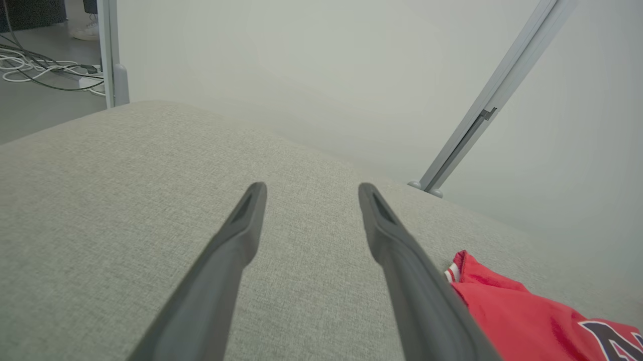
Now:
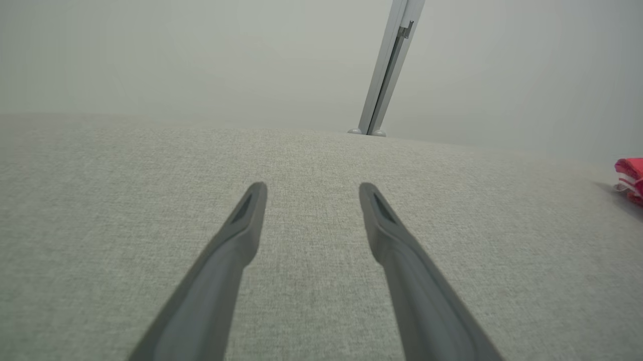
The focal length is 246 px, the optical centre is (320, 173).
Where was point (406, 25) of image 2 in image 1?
[489, 109]
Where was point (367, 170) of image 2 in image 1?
[437, 227]
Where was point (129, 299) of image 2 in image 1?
[293, 264]
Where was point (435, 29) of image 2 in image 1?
[514, 119]
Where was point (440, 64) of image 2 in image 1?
[511, 150]
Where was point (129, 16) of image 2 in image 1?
[270, 49]
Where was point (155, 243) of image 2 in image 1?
[303, 235]
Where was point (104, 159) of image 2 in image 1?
[261, 164]
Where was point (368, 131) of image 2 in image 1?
[427, 188]
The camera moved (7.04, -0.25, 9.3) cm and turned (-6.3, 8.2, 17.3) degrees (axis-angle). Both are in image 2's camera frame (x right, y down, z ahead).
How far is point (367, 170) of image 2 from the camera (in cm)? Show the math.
In image 1: (437, 227)
Lens distortion: small
With the camera's turn undone = (437, 227) rotated by (6.3, -8.2, -17.3) degrees = (402, 168)
Disparity in x = 402 - 367 = 35 px
Pixels from centre = 402 - 320 = 82 px
Depth = (focal length * move right - pixels from centre * move ahead) / disparity = (246 * 7.04 - 82 * 9.3) / 35 = (1731.84 - 762.6) / 35 = 969.24 / 35 = 27.7 cm
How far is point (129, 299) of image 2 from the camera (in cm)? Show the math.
In image 1: (293, 264)
Lens distortion: too large to triangulate
Depth ≈ 12.8 cm
